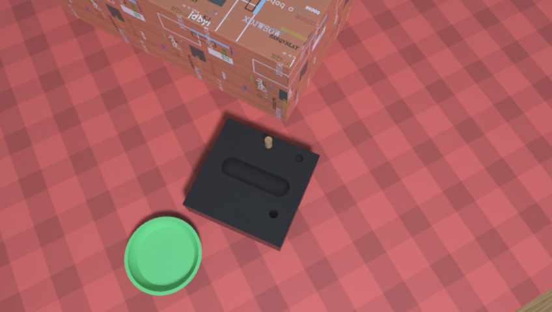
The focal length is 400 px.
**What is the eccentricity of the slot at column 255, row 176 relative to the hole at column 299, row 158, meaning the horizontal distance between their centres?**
35 mm

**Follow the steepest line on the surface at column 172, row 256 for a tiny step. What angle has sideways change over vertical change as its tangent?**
90 degrees

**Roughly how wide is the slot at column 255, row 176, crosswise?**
15 mm

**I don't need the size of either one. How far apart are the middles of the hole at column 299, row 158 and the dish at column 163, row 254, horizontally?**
118 mm

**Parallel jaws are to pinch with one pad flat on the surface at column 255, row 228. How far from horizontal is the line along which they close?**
90 degrees

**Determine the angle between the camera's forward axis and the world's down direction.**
19 degrees

